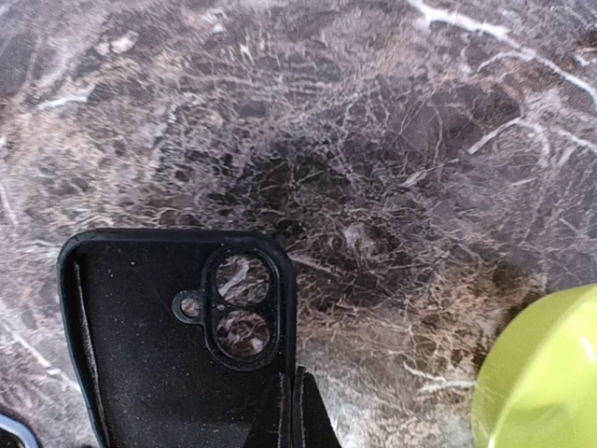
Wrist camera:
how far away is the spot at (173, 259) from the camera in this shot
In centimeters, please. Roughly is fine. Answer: Somewhere near 13 cm.
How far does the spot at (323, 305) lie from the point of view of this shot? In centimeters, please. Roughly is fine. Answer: Close to 14 cm.
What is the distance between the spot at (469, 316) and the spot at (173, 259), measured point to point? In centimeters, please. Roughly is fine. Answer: Looks like 14 cm.
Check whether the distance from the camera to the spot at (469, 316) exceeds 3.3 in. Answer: Yes.
